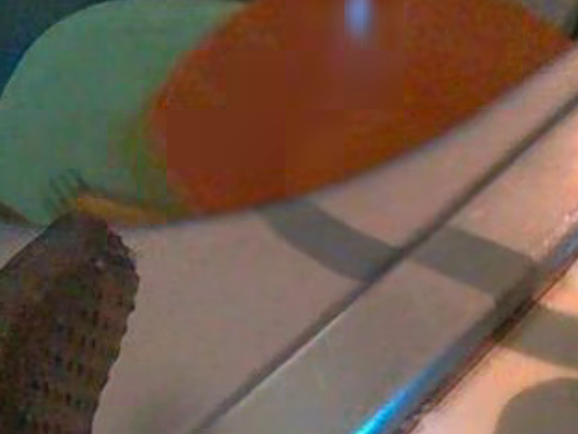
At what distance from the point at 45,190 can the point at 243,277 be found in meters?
0.276

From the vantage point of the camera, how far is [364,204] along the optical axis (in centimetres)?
15.5

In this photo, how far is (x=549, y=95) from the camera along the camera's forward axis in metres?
0.167

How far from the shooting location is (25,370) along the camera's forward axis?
71 mm

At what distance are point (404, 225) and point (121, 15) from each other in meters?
0.362

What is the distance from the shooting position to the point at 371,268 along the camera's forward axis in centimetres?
14.5

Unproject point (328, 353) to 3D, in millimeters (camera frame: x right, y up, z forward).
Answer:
(7, -24, 135)

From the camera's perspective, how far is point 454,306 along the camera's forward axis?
0.451ft

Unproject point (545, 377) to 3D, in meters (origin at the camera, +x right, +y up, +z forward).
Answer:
(0.045, -0.028, 0.132)

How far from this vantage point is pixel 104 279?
0.092 metres

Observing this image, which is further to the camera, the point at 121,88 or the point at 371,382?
the point at 121,88

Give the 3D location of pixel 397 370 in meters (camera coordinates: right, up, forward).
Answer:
(0.019, -0.027, 0.131)

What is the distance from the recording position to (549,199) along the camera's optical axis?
0.487ft

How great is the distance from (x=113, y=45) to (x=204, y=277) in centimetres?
33.7

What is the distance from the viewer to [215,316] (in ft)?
0.465

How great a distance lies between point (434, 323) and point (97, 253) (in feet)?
0.226

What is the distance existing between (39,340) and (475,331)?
84 mm

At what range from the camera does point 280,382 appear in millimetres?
132

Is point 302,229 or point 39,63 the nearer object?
point 302,229

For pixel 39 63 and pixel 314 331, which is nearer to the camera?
pixel 314 331
